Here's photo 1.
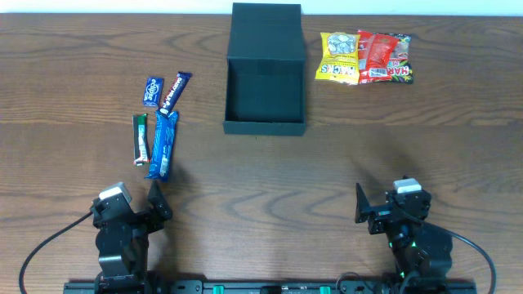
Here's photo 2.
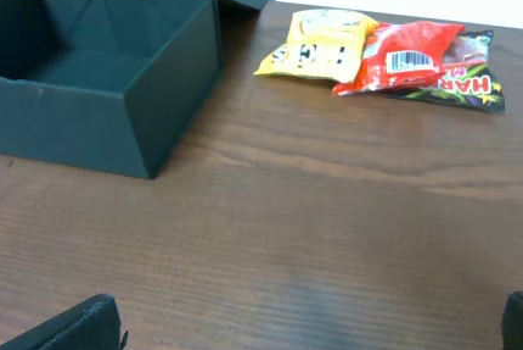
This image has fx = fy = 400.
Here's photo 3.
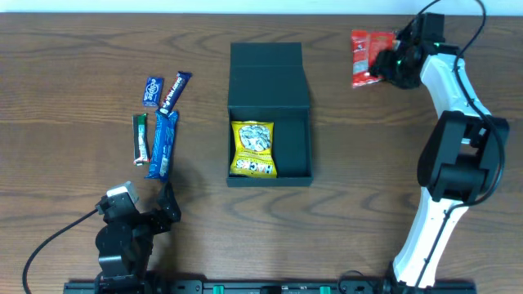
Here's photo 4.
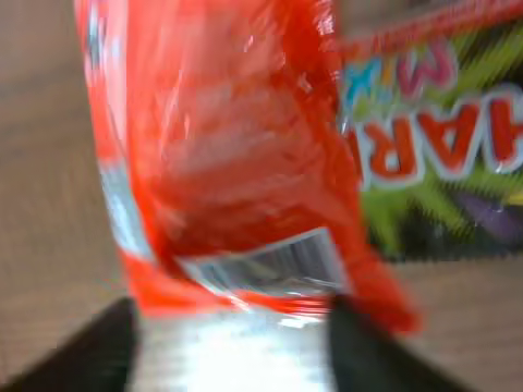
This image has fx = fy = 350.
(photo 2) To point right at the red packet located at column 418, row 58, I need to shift 4.2 in right and 0.8 in up.
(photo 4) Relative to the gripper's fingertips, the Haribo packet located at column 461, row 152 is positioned 2.8 in right, 1.5 in up and 1.2 in forward.
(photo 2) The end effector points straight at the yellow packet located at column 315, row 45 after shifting 0.3 in right and 1.1 in up.
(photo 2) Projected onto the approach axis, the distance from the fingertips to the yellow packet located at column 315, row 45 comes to 14.3 in.
